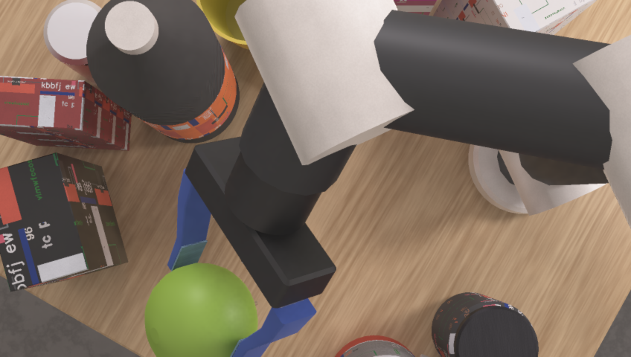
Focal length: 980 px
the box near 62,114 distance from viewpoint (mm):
711
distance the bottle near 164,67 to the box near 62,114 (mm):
119
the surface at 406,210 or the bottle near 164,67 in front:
bottle near 164,67
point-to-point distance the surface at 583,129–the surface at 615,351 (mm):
1395
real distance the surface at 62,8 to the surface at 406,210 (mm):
349
